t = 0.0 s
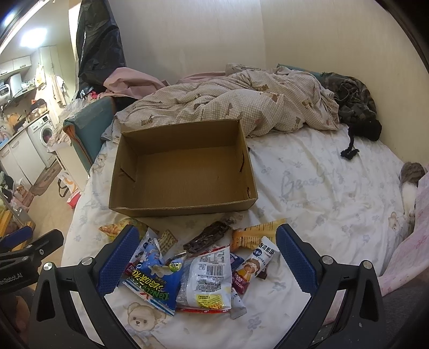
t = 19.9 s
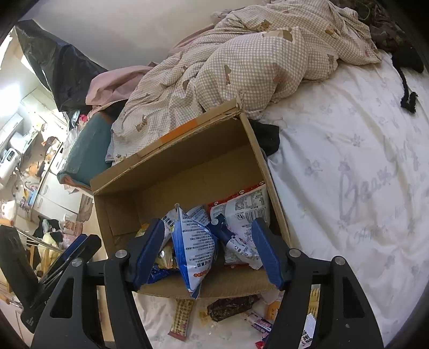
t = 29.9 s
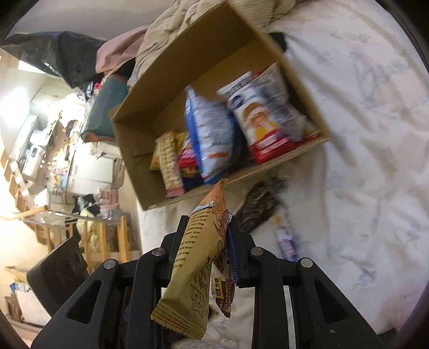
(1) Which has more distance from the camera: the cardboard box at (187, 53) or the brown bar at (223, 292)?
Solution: The cardboard box
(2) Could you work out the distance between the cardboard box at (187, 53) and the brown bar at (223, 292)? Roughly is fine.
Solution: 264 mm
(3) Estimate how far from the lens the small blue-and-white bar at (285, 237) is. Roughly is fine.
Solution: 177 mm
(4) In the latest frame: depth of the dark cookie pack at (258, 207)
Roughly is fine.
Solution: 204 mm
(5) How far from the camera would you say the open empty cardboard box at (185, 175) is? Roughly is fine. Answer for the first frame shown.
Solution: 405 mm
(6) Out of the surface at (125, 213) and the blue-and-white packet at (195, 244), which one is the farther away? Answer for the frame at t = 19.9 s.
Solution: The surface at (125, 213)
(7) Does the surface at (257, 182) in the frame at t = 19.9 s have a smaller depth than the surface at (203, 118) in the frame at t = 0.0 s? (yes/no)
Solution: Yes
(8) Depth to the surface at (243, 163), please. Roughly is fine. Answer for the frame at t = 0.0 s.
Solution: 360 mm
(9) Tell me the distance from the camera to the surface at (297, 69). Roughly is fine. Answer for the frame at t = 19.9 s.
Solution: 242 mm
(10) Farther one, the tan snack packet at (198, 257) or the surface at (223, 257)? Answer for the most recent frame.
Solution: The surface at (223, 257)
